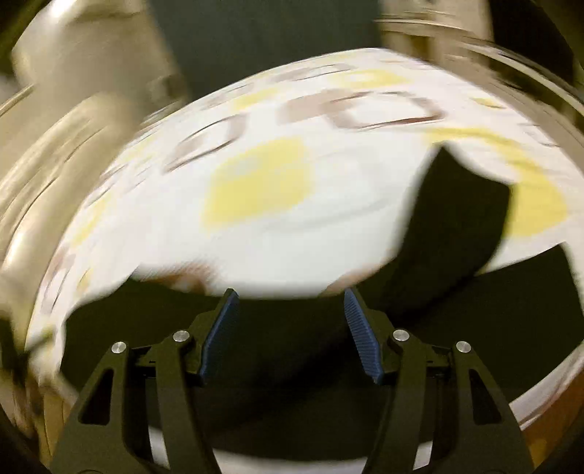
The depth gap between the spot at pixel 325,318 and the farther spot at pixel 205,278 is 8.5 centimeters.
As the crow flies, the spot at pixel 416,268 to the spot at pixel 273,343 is 15.2 centimeters.
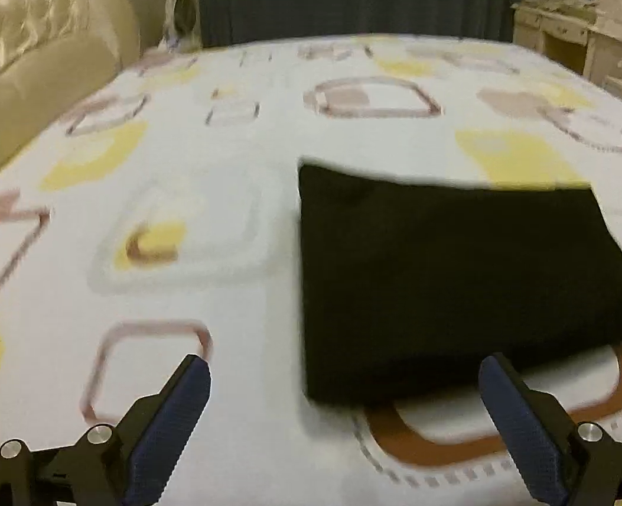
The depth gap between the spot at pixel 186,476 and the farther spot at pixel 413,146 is 30.8 centimeters.
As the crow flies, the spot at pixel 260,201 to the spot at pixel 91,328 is 23.3 centimeters.
